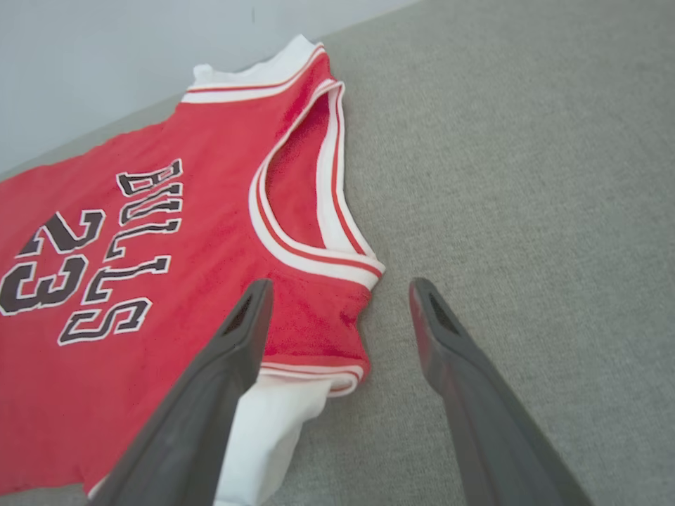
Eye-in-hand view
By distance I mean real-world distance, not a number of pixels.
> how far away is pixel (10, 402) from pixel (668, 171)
They're about 0.412 metres apart.
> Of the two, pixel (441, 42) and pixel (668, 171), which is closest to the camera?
Should be pixel (668, 171).
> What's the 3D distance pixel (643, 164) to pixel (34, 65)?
About 0.729 metres, straight-line.
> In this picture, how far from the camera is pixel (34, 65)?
Approximately 0.498 metres.
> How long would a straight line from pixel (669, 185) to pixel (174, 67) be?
I get 0.602 metres.
